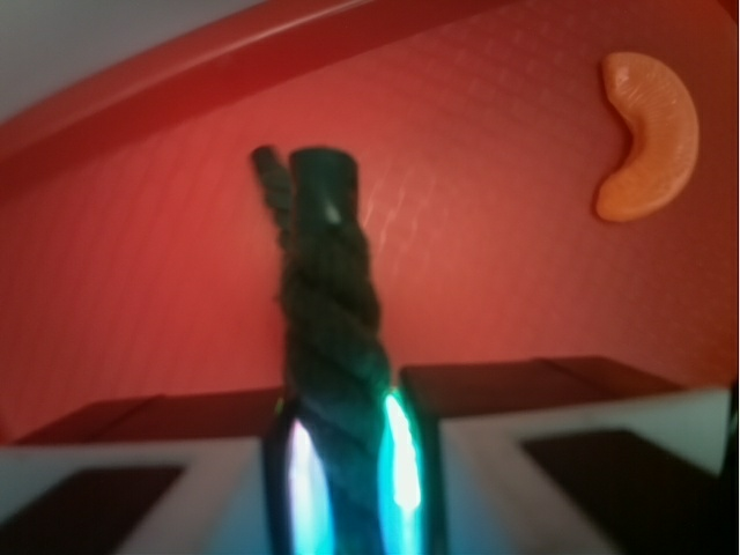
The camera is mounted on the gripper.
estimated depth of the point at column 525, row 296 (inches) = 4.8
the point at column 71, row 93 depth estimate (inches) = 3.9
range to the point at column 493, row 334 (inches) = 4.9
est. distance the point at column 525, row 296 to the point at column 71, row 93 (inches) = 5.9
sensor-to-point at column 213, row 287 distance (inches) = 4.5
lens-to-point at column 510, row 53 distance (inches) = 4.4
